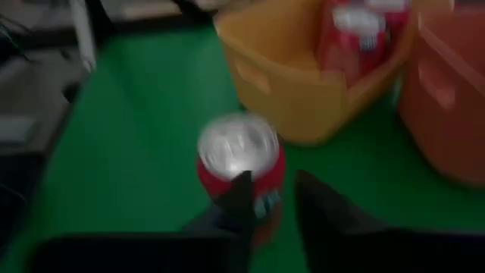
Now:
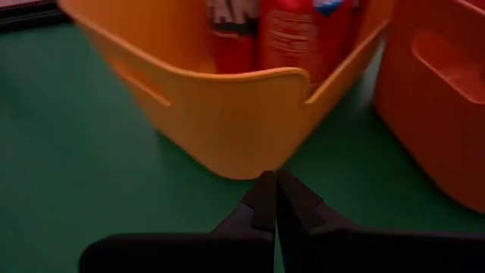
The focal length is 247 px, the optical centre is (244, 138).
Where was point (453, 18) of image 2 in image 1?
[435, 59]
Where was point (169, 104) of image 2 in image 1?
[266, 92]
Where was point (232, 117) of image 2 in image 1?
[302, 101]
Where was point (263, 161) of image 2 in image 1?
[313, 133]
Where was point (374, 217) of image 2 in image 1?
[380, 177]
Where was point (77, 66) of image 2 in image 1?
[185, 64]
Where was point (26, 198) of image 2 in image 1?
[166, 140]
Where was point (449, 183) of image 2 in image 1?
[433, 160]
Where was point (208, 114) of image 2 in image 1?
[289, 99]
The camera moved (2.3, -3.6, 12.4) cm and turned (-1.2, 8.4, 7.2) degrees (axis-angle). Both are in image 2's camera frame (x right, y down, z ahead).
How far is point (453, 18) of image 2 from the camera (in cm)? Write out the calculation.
Match in image 1: (435, 59)
Lens distortion: small
With the camera's turn undone = (435, 59) rotated by (1.2, -8.4, -7.2) degrees = (374, 41)
Parallax in x = 374 - 453 = -79 px
Pixels from centre = 374 - 244 = 130 px
Depth = (focal length * move right - pixels from centre * move ahead) / parallax = (247 * 2.3 - 130 * 12.4) / (-79) = (568.1 - 1612) / (-79) = -1043.9 / (-79) = 13.2 cm
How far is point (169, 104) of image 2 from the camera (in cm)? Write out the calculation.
Match in image 1: (266, 92)
Lens distortion: small
With the camera's turn undone = (266, 92) rotated by (1.2, -8.4, -7.2) degrees = (224, 87)
Parallax in x = 224 - 169 = 55 px
Pixels from centre = 224 - 244 = -20 px
Depth = (focal length * move right - pixels from centre * move ahead) / parallax = (247 * 2.3 - (-20) * 12.4) / 55 = (568.1 - (-248)) / 55 = 816.1 / 55 = 14.8 cm
